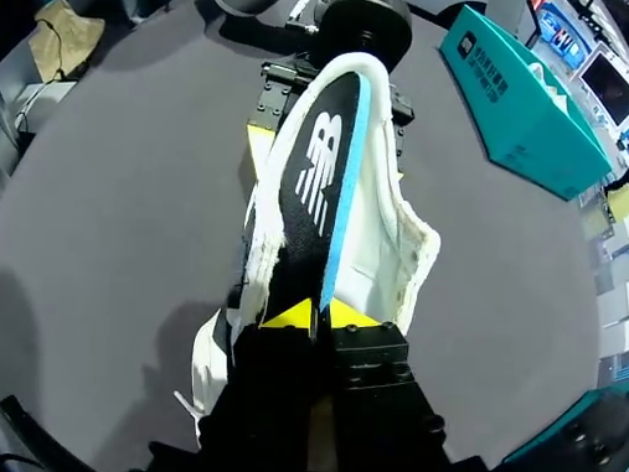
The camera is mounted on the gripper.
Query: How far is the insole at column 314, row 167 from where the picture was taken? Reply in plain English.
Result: Estimated at 12.1 centimetres.
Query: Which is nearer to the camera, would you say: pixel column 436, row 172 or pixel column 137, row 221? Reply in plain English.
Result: The nearer one is pixel column 137, row 221.
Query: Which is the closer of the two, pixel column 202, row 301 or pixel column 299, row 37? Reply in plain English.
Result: Pretty sure it's pixel column 202, row 301.
